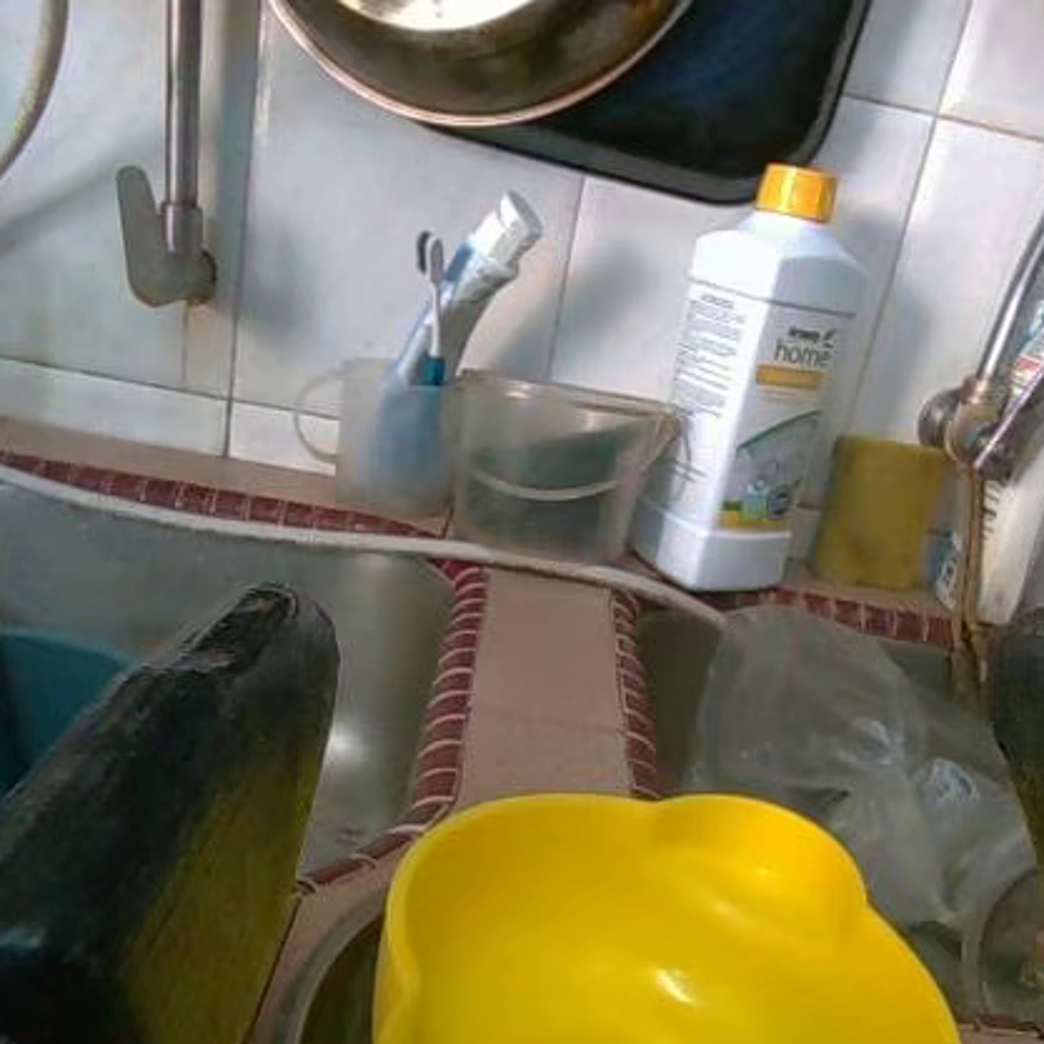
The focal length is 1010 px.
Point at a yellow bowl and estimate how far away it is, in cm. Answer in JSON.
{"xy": [644, 1000], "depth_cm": 23.2}
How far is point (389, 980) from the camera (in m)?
0.17
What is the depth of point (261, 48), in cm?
56.0
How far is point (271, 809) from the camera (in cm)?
8.0
